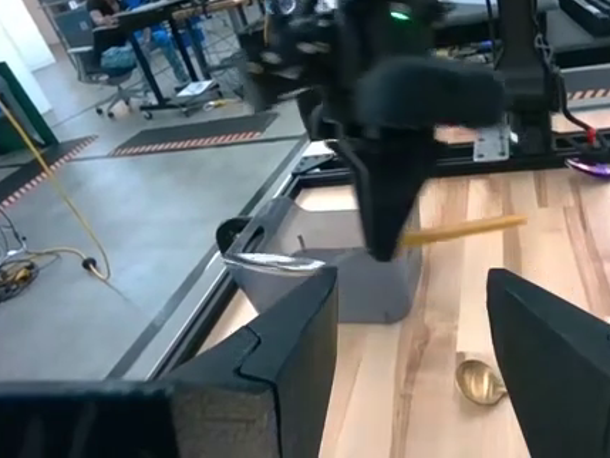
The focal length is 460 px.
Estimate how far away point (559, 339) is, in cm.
7.3
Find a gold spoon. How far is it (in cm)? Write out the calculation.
Position in the image: (479, 384)
Edges: (460, 364), (497, 401)
Size in the image = sqrt((497 - 460)^2 + (401 - 364)^2) = 52 px
Actual size ≈ 4.1 cm
Distance = focal length * actual size / size in the image = 460 * 4.1 / 52 = 36.3 cm
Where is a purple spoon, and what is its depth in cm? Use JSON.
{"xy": [597, 171], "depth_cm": 59.8}
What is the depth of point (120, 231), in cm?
267.9
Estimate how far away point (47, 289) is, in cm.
231.6
